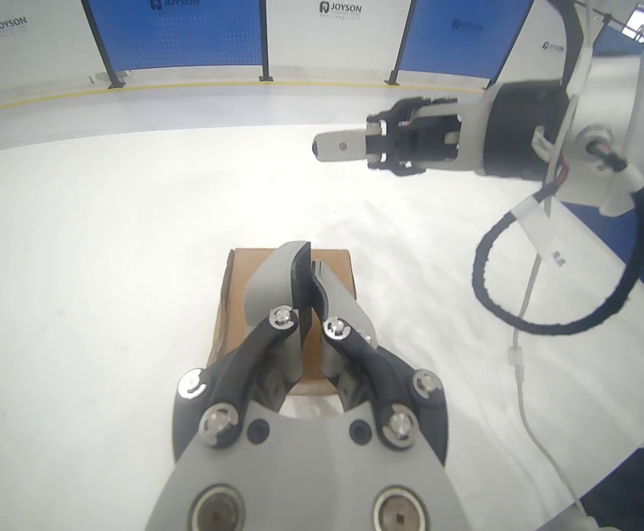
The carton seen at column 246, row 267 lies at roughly 0.158 m from the camera.
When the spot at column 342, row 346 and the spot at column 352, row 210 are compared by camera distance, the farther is the spot at column 352, row 210.
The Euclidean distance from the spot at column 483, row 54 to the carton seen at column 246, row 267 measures 4.114 m.
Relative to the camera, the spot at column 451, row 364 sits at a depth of 0.208 m.
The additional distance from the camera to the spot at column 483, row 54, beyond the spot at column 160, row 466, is 2.491 m.
